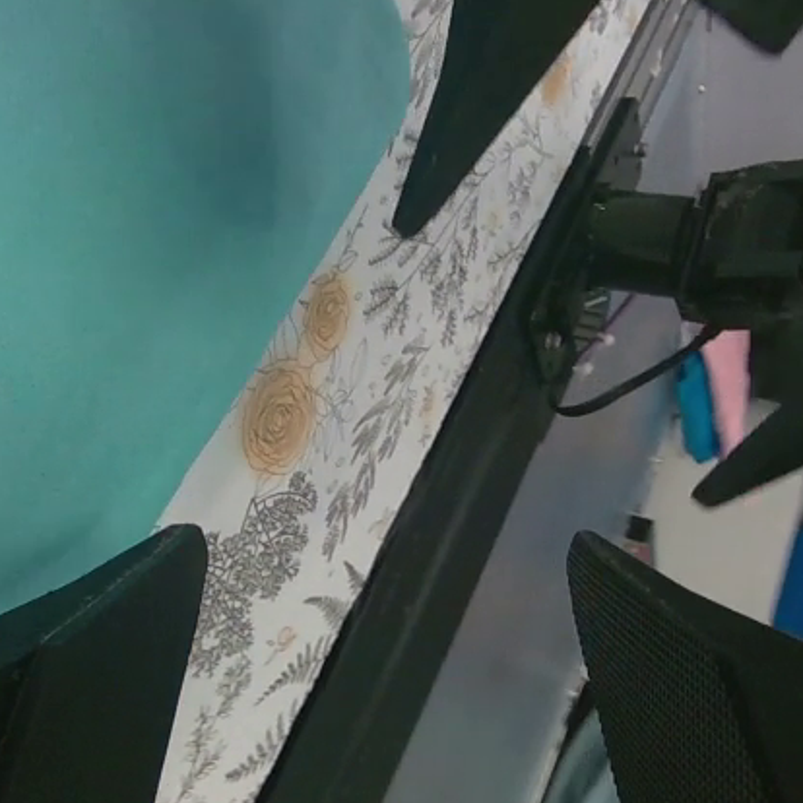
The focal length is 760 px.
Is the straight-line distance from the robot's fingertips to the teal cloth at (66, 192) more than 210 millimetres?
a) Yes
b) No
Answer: b
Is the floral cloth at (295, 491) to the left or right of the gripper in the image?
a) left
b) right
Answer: a
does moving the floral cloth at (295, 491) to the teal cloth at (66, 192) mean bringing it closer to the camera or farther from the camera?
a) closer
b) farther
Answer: a
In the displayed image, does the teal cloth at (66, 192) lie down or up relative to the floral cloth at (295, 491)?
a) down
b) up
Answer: b
